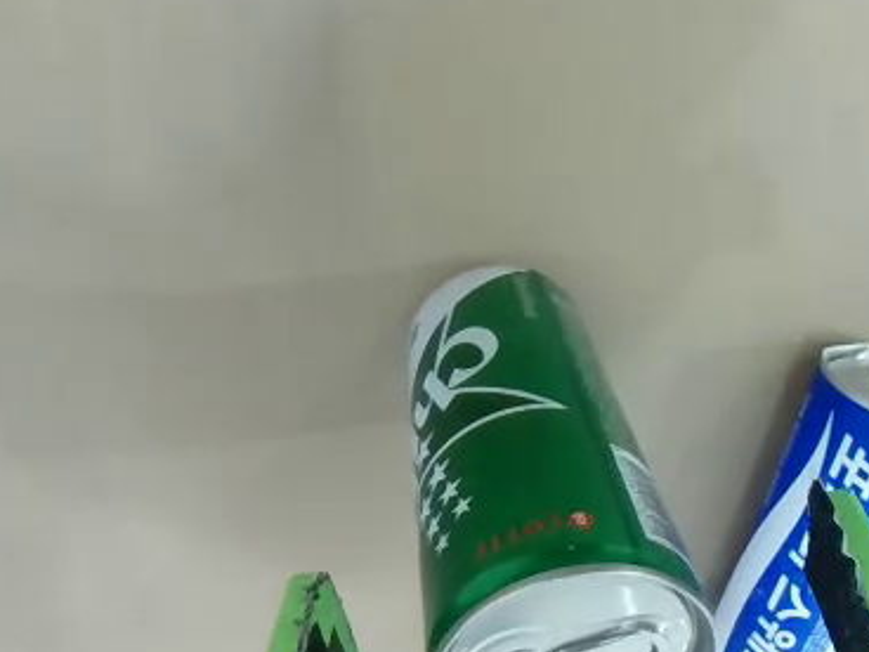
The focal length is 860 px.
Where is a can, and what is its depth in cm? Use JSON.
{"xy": [525, 478], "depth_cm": 15.3}
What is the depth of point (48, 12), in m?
0.199
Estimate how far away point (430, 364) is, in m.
0.209
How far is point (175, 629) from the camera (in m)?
0.299
